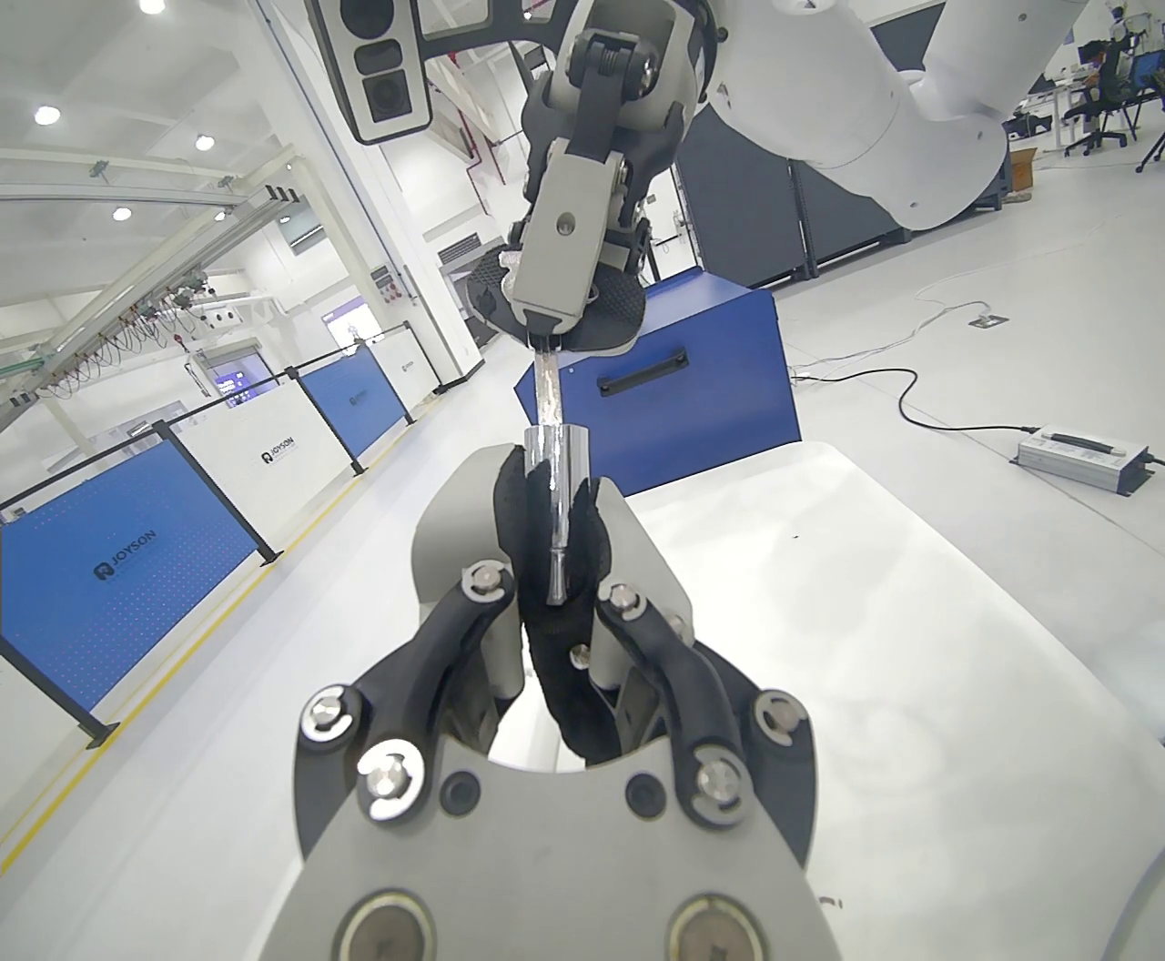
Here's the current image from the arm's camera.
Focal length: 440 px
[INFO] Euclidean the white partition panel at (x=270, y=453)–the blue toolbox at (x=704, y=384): 3.89 m
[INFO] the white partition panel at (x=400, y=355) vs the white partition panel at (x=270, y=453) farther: The white partition panel at (x=400, y=355)
